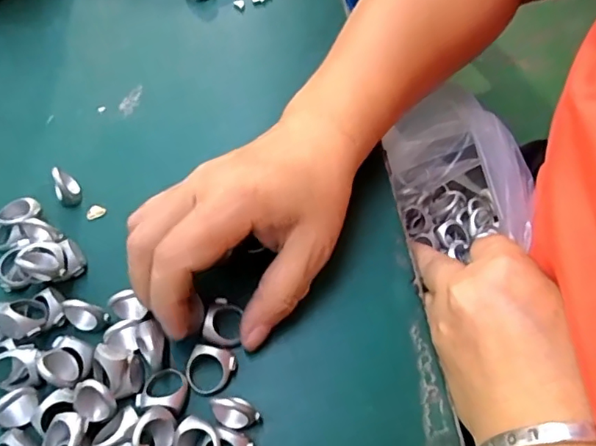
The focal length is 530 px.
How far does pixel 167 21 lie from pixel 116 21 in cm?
3.9

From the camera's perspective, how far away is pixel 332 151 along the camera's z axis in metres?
0.261

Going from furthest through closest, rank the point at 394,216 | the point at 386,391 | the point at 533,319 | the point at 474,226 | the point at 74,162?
the point at 474,226, the point at 74,162, the point at 394,216, the point at 386,391, the point at 533,319

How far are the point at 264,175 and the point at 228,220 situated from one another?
0.087ft

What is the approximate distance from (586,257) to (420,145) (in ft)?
0.632

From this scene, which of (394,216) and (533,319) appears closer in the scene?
(533,319)

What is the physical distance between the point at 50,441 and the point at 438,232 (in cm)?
26.1

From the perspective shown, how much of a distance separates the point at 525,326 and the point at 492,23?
189mm

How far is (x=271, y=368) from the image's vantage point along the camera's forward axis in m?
0.256

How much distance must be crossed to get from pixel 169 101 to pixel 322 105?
132 millimetres

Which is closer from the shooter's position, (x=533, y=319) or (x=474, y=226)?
(x=533, y=319)

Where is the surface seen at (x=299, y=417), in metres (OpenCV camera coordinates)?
(0.001, 0.089, 0.243)

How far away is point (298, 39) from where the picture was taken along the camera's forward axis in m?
0.388

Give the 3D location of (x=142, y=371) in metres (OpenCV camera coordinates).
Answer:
(-0.073, 0.070, 0.251)

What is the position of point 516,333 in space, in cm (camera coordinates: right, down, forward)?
(8.7, 4.4, 21.3)

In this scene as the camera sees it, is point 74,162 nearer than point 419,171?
Yes

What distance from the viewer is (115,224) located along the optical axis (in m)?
0.307

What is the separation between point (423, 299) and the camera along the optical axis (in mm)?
272

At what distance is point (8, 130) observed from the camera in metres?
0.351

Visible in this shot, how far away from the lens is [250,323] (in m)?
0.251

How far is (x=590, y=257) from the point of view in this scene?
21.4 cm

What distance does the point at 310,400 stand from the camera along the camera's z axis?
247 mm

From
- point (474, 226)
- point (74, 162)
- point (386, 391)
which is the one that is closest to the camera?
point (386, 391)
